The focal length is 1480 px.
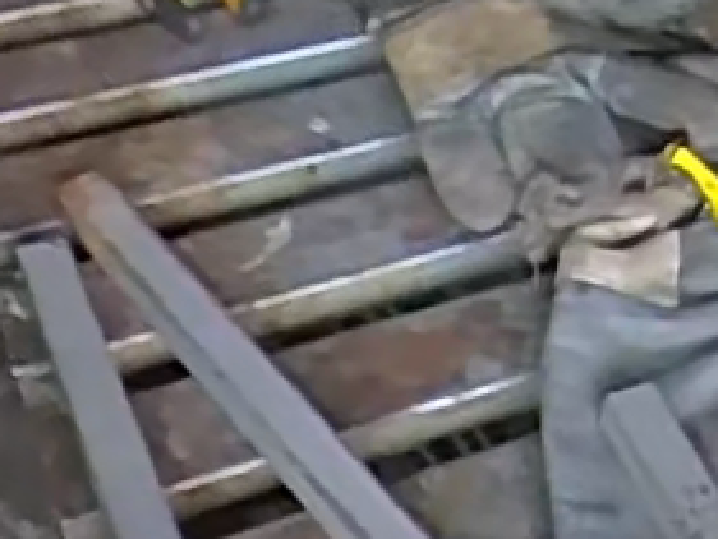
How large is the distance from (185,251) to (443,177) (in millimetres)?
113

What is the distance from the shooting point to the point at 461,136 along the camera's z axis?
2.104 ft

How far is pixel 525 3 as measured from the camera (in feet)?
2.231

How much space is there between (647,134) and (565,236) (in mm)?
60

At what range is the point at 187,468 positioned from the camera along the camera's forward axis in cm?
54.4

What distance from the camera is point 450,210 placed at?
0.628 m

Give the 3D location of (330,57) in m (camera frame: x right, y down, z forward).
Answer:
(-0.012, -0.101, 0.718)

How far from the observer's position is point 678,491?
1.638 feet

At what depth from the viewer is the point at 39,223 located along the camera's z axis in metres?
0.630

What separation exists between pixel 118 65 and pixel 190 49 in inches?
1.40

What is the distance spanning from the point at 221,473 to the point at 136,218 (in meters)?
0.129

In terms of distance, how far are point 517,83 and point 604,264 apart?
98 mm

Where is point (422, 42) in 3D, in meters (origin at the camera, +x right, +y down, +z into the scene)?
(0.029, -0.103, 0.677)

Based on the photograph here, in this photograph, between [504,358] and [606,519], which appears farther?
[504,358]

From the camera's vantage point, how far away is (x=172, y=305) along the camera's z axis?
0.581 meters

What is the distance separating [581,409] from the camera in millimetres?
544

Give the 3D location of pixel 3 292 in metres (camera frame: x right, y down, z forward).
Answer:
(-0.139, 0.010, 0.613)

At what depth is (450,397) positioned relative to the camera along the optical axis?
22.22 inches

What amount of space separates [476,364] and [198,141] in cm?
18.0
